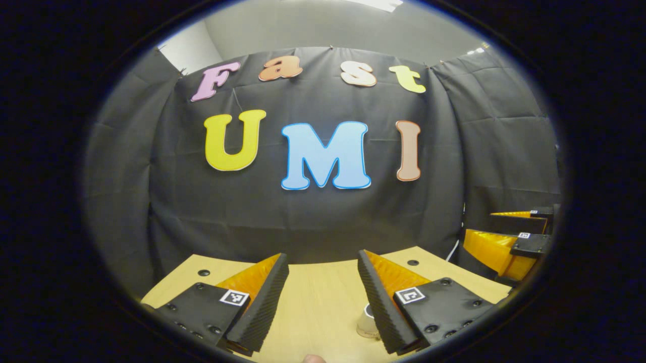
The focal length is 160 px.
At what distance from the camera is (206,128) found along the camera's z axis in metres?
0.494

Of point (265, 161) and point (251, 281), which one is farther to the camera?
point (265, 161)

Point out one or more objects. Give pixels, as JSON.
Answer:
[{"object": "desktop", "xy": [323, 302]}, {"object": "cup", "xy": [366, 325]}]

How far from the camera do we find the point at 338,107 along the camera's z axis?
1.758ft

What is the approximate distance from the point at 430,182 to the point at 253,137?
0.740 metres

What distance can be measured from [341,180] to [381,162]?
173mm

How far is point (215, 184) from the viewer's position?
517 millimetres

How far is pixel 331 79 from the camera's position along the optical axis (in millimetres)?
535

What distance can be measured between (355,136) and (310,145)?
0.164m

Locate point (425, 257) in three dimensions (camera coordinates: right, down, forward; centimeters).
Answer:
(42.3, 34.0, 50.7)

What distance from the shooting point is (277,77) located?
0.511 meters

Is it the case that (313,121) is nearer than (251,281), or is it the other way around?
(251,281)

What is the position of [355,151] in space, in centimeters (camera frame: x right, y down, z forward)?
(11.2, -13.3, 54.4)

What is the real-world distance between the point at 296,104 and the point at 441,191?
0.740 meters

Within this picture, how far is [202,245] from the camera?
512 mm

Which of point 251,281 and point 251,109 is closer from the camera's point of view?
point 251,281

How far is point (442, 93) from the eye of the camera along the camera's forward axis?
0.556 metres

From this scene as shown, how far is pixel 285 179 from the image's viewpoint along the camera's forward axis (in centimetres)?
52.8
